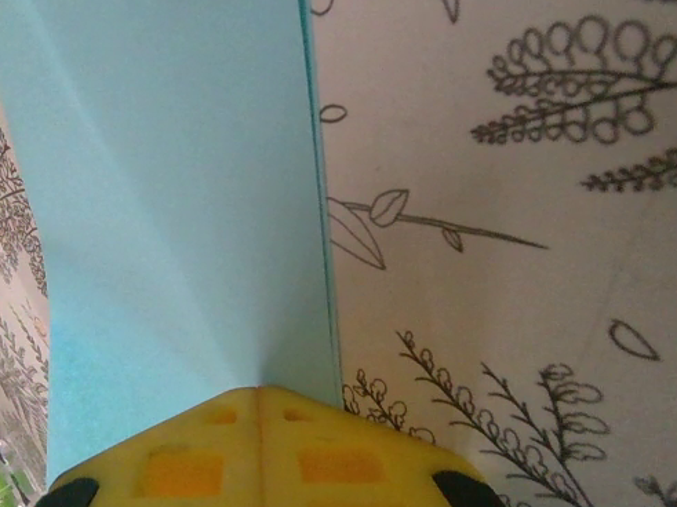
The straight-line distance between the gripper tips and the blue paper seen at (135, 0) is 0.070 m.
